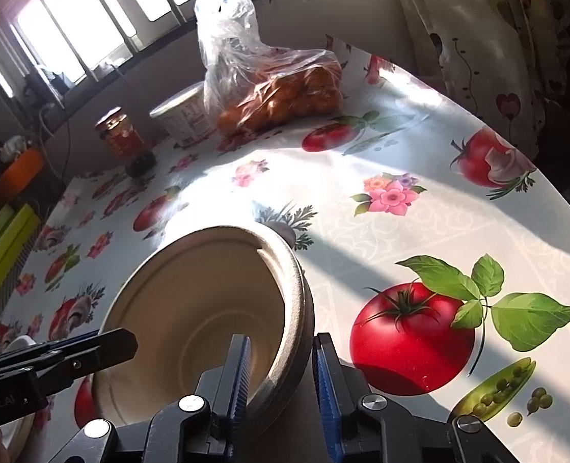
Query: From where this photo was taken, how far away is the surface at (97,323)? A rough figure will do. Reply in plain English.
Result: 27cm from the camera.
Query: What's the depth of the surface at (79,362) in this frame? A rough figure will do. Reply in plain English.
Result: Looks like 12cm.
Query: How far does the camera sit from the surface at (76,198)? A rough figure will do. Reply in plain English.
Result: Looks like 64cm.
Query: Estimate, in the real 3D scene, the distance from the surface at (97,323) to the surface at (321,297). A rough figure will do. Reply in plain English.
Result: That's roughly 24cm.
